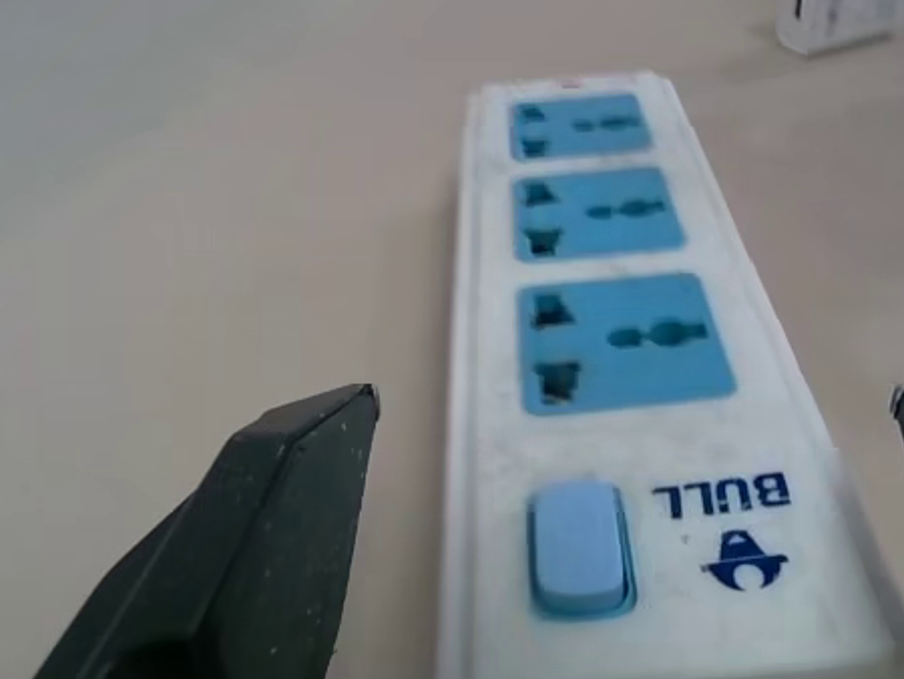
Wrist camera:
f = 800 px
Prompt: I need the 3D location of the blue switch in the camera's coordinate frame (x right, y down, z forward). What is it in cm?
Response: (0.3, 2.7, 9.8)

Prompt: Compute the position of the power strip relative to the camera in cm. Axis convention: x right, y down, z forward.
Response: (1.4, 3.2, 9.6)

